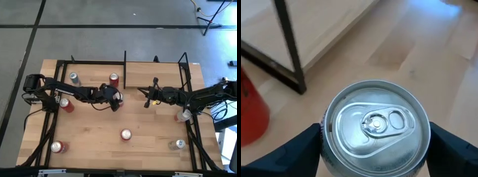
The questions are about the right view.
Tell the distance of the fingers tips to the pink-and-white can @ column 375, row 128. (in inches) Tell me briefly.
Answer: The pink-and-white can @ column 375, row 128 is located 1 inch from the end effector's fingertips.
